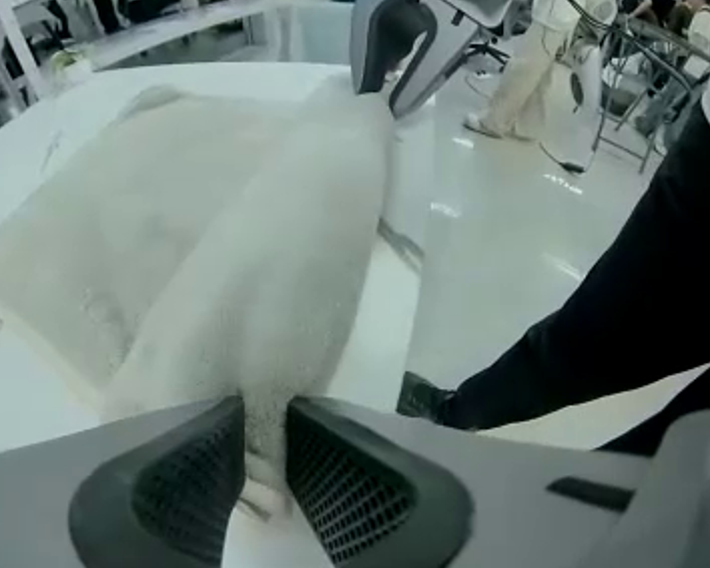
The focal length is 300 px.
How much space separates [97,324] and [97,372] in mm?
31

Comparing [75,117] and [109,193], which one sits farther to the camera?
[75,117]

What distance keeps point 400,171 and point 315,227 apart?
0.106 metres

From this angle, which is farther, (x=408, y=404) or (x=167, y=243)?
(x=408, y=404)

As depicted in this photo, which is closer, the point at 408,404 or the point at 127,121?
the point at 127,121

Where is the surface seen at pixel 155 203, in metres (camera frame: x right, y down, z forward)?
(-0.145, -0.059, 0.185)

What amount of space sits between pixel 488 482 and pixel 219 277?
12.6 centimetres

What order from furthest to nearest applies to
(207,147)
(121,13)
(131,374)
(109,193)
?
(121,13)
(207,147)
(109,193)
(131,374)

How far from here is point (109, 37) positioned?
0.989m

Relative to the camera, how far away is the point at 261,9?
4.521ft

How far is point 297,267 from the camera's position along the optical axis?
14.5 centimetres

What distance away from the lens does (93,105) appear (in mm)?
286

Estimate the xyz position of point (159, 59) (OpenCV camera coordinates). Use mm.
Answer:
(-1425, -1781, 1641)

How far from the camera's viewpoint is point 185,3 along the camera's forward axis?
1.659 meters

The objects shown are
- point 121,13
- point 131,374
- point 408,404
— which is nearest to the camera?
point 131,374

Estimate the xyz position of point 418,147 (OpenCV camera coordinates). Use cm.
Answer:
(5.8, -11.4, 25.0)

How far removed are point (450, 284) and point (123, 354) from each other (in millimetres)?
1129

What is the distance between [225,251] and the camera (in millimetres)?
141

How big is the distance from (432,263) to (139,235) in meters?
1.114

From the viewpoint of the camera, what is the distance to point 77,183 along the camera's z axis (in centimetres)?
19.1

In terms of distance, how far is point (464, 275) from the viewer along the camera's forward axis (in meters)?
1.178

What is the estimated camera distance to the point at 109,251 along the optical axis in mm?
157

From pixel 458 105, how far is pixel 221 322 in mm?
2394
